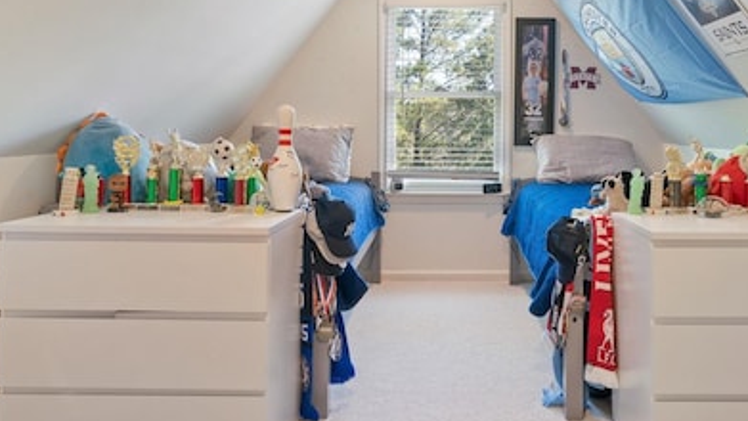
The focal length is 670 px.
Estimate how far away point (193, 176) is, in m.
2.216
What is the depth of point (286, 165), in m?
2.082
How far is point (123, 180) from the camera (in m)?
2.115
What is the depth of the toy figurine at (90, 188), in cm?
204.7
